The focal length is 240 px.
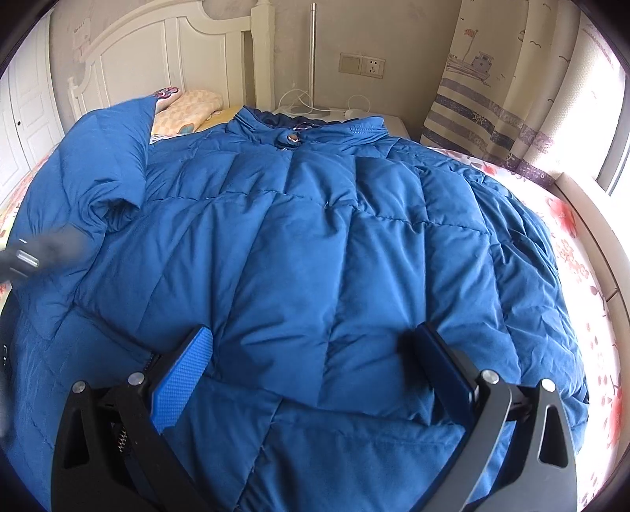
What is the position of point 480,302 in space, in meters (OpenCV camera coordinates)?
(0.087, 0.023, 0.104)

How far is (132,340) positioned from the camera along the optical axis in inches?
3.75

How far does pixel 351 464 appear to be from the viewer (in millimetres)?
67

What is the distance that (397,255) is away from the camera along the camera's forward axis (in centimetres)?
12.0

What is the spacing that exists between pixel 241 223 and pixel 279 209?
24 mm

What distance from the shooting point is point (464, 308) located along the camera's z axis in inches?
4.05

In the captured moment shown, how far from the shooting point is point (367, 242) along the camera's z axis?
125 mm

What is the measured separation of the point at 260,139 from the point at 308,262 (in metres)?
0.187

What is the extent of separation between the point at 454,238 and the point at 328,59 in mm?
948

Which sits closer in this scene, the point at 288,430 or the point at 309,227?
the point at 288,430

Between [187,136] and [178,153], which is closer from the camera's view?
[178,153]

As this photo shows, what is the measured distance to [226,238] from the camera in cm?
12.6

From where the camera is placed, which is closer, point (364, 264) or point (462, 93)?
point (364, 264)

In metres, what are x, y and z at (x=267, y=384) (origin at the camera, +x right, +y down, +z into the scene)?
(-0.020, 0.053, 0.090)

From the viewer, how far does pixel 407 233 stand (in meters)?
0.129

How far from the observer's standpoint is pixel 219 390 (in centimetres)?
8.8

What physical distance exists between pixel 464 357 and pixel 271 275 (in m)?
0.092

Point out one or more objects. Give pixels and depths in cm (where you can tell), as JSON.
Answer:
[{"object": "jacket", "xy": [315, 244], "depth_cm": 12.4}, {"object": "pillow", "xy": [189, 110], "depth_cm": 69.1}, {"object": "headboard", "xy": [165, 55]}, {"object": "wall socket", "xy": [362, 65], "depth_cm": 69.6}, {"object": "curtain", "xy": [492, 79]}, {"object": "bed", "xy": [571, 252]}]
